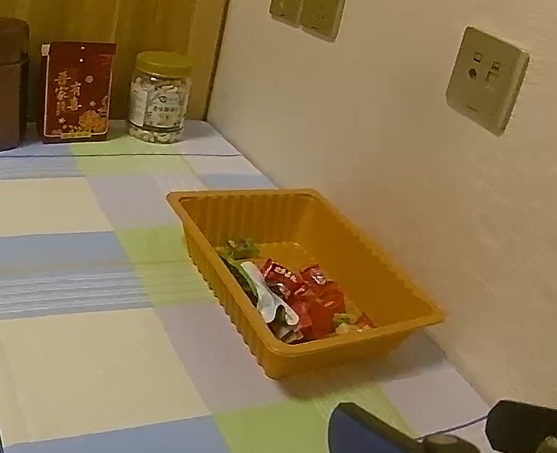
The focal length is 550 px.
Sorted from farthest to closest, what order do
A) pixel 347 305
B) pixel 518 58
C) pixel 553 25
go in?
1. pixel 347 305
2. pixel 518 58
3. pixel 553 25

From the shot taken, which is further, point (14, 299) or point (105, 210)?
point (105, 210)

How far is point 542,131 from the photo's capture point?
0.492 meters

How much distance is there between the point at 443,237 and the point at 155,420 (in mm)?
374

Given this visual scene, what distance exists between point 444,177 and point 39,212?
0.488 meters

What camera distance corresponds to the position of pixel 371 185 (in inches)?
27.57

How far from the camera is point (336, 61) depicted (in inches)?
28.89

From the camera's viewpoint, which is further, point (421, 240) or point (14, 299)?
point (421, 240)

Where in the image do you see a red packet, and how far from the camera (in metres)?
(79, 93), 0.792 metres

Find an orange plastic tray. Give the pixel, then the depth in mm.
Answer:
[361,278], 636 mm

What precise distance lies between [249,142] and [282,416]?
1.874 ft

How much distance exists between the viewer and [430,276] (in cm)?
62.4

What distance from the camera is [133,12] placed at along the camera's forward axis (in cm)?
86.4

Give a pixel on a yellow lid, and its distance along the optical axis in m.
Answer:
(164, 63), 0.863 m

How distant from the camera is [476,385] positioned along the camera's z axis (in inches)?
22.30

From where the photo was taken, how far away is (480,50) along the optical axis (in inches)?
21.11

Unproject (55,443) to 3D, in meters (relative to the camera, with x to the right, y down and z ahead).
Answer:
(-0.165, 0.165, 0.366)

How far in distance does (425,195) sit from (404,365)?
0.195 metres

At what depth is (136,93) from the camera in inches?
34.22

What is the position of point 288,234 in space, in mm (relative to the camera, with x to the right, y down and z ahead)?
(14, 10, 719)
